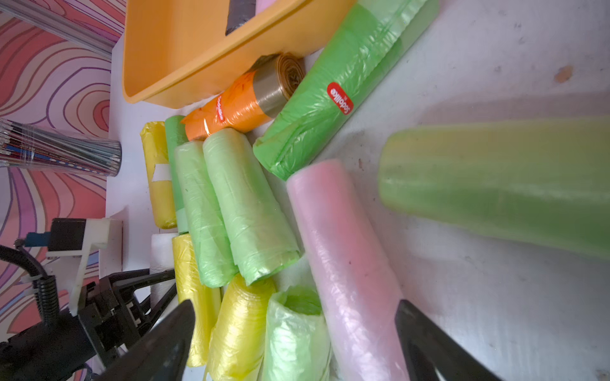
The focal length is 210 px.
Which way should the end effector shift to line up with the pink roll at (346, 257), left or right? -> The pink roll at (346, 257)? right.
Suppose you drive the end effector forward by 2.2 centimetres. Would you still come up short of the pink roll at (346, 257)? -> Yes.
